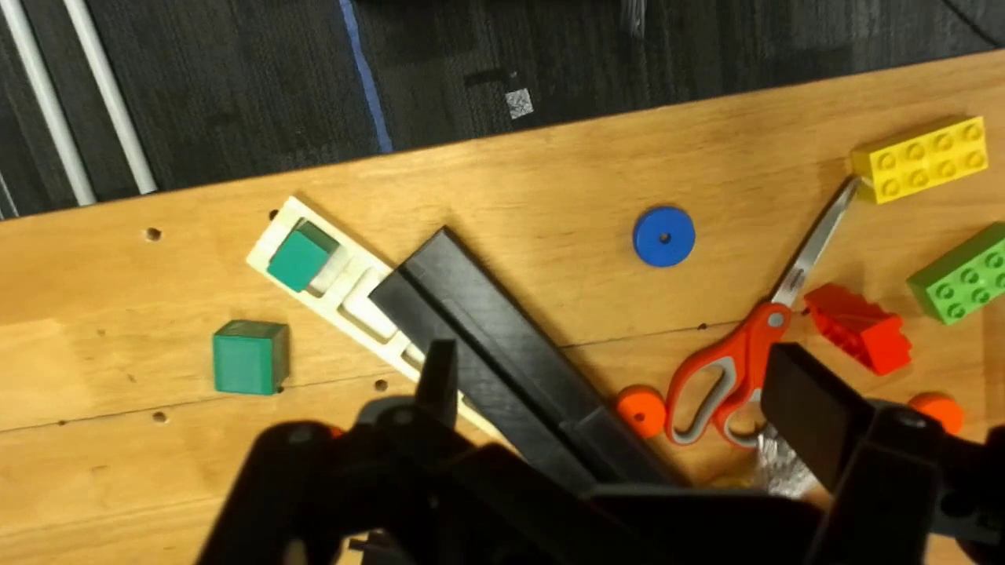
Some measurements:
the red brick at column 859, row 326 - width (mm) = 34
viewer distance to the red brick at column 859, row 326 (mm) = 329
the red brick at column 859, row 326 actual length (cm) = 7
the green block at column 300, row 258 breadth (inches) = 1
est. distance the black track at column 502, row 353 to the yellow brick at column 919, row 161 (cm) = 27
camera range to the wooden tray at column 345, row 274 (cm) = 37
